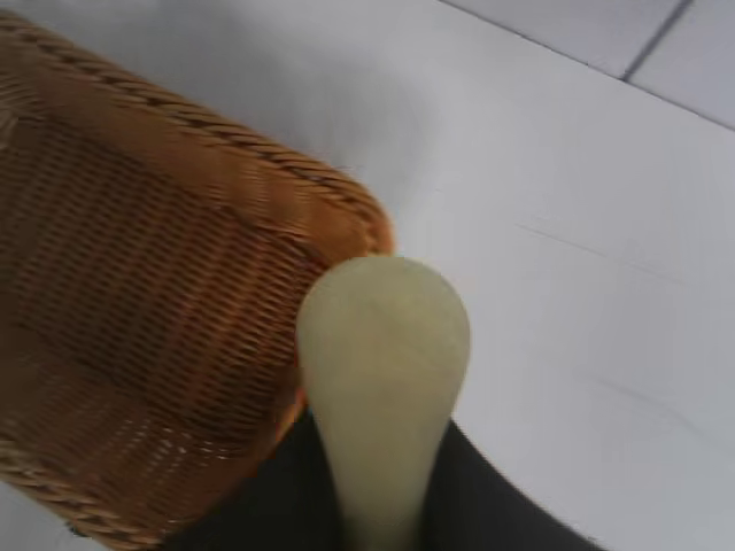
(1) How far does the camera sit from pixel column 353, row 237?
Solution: Around 0.284 meters
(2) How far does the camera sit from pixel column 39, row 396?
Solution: Around 0.292 meters
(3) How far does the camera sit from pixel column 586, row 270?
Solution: Around 0.341 meters
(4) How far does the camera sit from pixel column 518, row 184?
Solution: Around 0.349 meters
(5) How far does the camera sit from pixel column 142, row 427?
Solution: Around 0.304 meters
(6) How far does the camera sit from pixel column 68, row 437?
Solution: Around 0.276 meters
